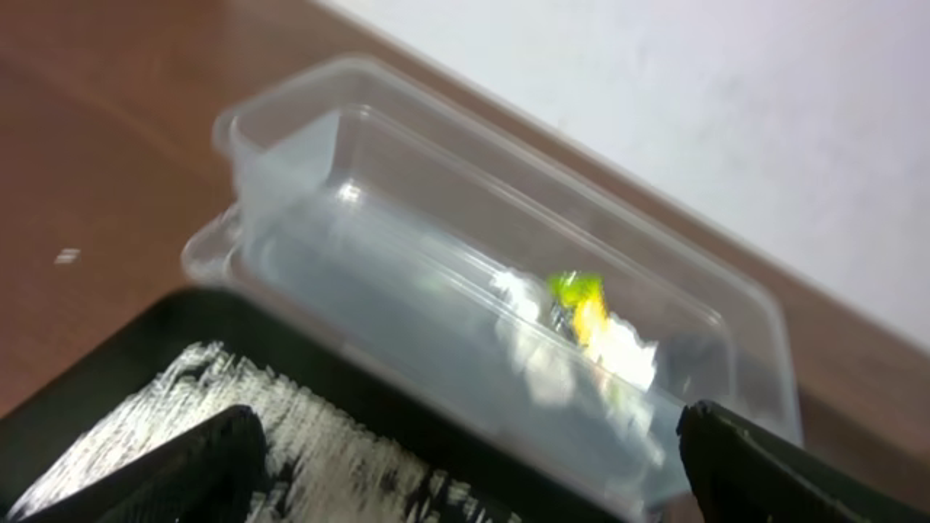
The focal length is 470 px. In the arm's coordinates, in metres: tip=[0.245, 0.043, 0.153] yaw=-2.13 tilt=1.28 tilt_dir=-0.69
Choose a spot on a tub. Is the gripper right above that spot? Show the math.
Tub: at (435, 189)
Spot straight below the gripper: below the picture
Gap right in the picture ≈ 0.023 m
Gap up in the picture ≈ 0.243 m
Picture right, in the arm's axes = (cos(yaw), sin(yaw)) = (cos(-2.13), sin(-2.13)) = (-0.531, -0.848)
Picture up, in the arm's axes = (-sin(yaw), cos(yaw)) = (0.848, -0.531)
Move = gap right × picture right + gap up × picture up = 0.023 × (-0.531, -0.848) + 0.243 × (0.848, -0.531) = (0.194, -0.149) m
New position = tip + move = (0.245, 0.043) + (0.194, -0.149) = (0.439, -0.106) m
Length of the move = √(0.194² + (-0.149)²) = 0.245 m
Lined up (within 0.02 m)? 0.245 ≥ 0.02, so no
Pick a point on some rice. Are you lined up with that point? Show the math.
Rice: at (314, 438)
Spot straight below the gripper: below the picture
Gap right in the picture ≈ -0.016 m
Gap up in the picture ≈ 0.065 m
Picture right, in the arm's axes = (cos(yaw), sin(yaw)) = (cos(-2.13), sin(-2.13)) = (-0.531, -0.848)
Picture up, in the arm's axes = (-sin(yaw), cos(yaw)) = (0.848, -0.531)
Move = gap right × picture right + gap up × picture up = -0.016 × (-0.531, -0.848) + 0.065 × (0.848, -0.531) = (0.064, -0.021) m
New position = tip + move = (0.245, 0.043) + (0.064, -0.021) = (0.309, 0.022) m
Length of the move = √(0.064² + (-0.021)²) = 0.067 m
Lined up (within 0.02 m)? 0.067 ≥ 0.02, so no
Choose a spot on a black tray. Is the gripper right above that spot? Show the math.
Black tray: at (87, 422)
Spot straight below the gripper: below the picture
Gap right in the picture ≈ -0.111 m
Gap up in the picture ≈ 0.052 m
Picture right, in the arm's axes = (cos(yaw), sin(yaw)) = (cos(-2.13), sin(-2.13)) = (-0.531, -0.848)
Picture up, in the arm's axes = (-sin(yaw), cos(yaw)) = (0.848, -0.531)
Move = gap right × picture right + gap up × picture up = -0.111 × (-0.531, -0.848) + 0.052 × (0.848, -0.531) = (0.103, 0.067) m
New position = tip + move = (0.245, 0.043) + (0.103, 0.067) = (0.348, 0.110) m
Length of the move = √(0.103² + 0.067²) = 0.123 m
Lined up (within 0.02 m)? 0.123 ≥ 0.02, so no
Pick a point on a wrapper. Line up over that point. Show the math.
Wrapper: at (577, 297)
Spot straight below the gripper: below the picture
Gap right in the picture ≈ 0.115 m
Gap up in the picture ≈ 0.153 m
Picture right, in the arm's axes = (cos(yaw), sin(yaw)) = (cos(-2.13), sin(-2.13)) = (-0.531, -0.848)
Picture up, in the arm's axes = (-sin(yaw), cos(yaw)) = (0.848, -0.531)
Move = gap right × picture right + gap up × picture up = 0.115 × (-0.531, -0.848) + 0.153 × (0.848, -0.531) = (0.069, -0.179) m
New position = tip + move = (0.245, 0.043) + (0.069, -0.179) = (0.314, -0.136) m
Length of the move = √(0.069² + (-0.179)²) = 0.192 m
Lined up already (within 0.02 m)? 0.192 ≥ 0.02, so no
